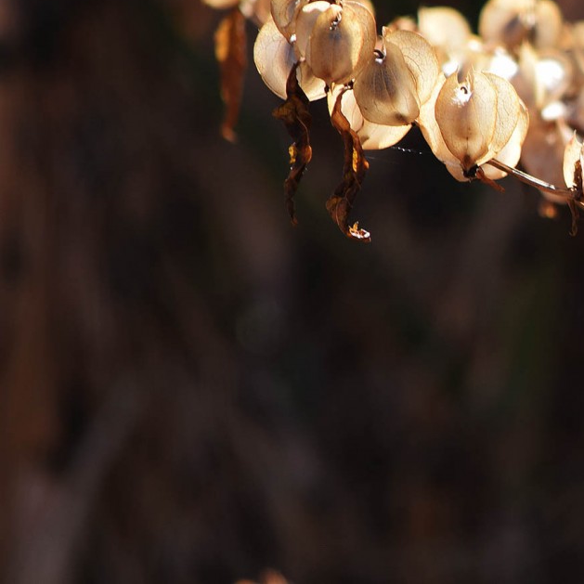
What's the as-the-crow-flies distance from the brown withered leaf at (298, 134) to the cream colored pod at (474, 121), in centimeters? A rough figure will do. 2
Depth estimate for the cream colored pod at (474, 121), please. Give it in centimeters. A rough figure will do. 18
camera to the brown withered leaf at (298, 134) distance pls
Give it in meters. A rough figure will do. 0.18
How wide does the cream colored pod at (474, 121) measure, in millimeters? 13
